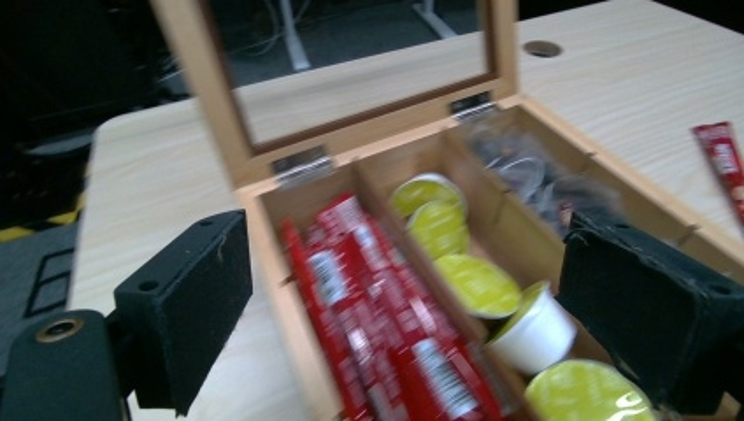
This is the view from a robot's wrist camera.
The metal hinge seen at 306,165 measures 2.0 cm across.
Between the metal hinge seen at 306,165 and the red Nescafe stick sachet seen at 715,135, the lens is nearest to the metal hinge.
From one end to the other, the metal hinge seen at 306,165 is roughly 3.6 cm.
The segment joining the red Nescafe stick sachet seen at 715,135 and the metal hinge seen at 306,165 has a length of 37.8 cm.
